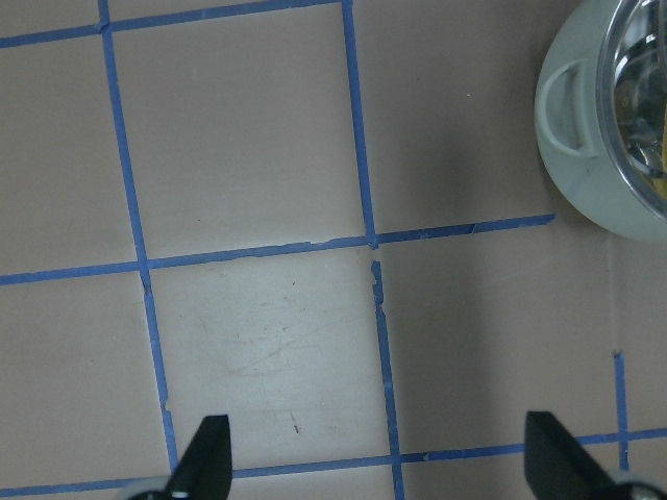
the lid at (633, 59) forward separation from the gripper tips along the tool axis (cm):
27.7
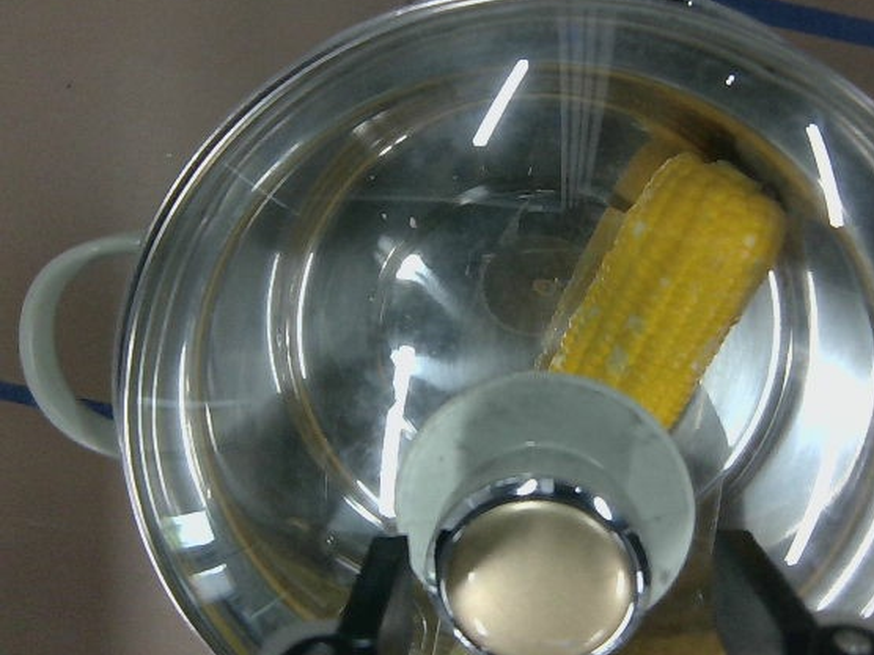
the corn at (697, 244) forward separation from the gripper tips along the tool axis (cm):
7.3
